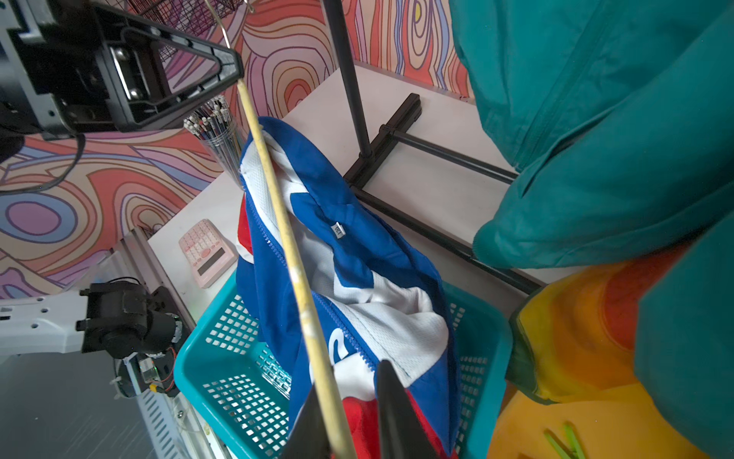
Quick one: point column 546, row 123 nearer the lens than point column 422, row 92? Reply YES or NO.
YES
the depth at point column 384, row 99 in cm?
66.3 cm
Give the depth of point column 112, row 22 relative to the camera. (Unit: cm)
15.8 cm
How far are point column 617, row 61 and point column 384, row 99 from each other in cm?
55.2 cm
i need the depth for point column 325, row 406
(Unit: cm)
7.1 cm
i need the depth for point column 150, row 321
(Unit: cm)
41.2 cm
